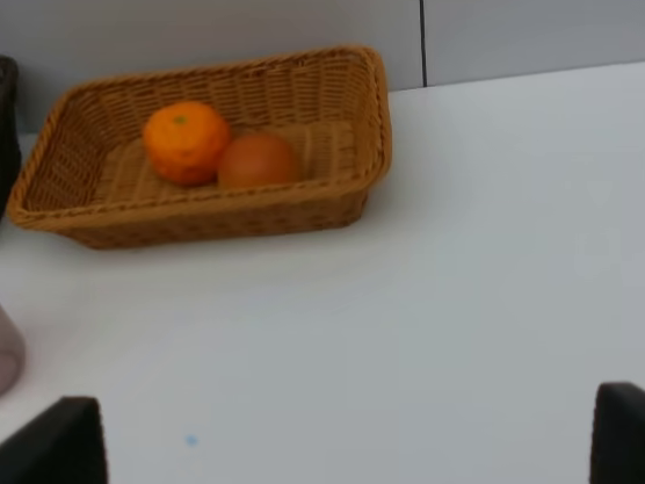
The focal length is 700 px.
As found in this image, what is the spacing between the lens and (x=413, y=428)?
0.422 meters

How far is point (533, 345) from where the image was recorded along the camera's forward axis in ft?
1.481

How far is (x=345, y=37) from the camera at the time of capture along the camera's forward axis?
646 mm

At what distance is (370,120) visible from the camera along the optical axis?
56.7 centimetres

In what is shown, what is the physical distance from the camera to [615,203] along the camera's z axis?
0.531m

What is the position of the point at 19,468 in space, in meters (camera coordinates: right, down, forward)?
(-0.040, 0.030, 0.092)

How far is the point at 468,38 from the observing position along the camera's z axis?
646 mm

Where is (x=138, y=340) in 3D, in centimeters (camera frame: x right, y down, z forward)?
(-13.3, 7.1, 50.6)

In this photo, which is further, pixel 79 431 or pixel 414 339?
pixel 414 339

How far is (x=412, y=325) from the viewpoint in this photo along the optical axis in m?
0.478

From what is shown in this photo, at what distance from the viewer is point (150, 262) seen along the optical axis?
0.563 meters

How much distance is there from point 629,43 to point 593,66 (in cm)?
3.5

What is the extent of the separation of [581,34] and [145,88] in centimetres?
39.9

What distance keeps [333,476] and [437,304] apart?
0.143 meters

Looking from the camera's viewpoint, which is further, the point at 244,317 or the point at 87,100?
the point at 87,100

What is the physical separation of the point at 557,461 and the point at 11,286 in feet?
1.410

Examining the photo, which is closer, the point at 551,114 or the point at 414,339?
the point at 414,339

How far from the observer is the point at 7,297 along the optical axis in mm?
560

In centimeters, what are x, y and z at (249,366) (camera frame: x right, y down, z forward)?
(-4.9, 8.4, 47.4)

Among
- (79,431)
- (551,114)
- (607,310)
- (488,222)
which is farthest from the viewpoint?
(551,114)

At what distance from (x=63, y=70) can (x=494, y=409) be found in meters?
0.507

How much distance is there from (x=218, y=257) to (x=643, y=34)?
43.2cm

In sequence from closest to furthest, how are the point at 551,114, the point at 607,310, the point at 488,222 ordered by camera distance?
1. the point at 607,310
2. the point at 488,222
3. the point at 551,114
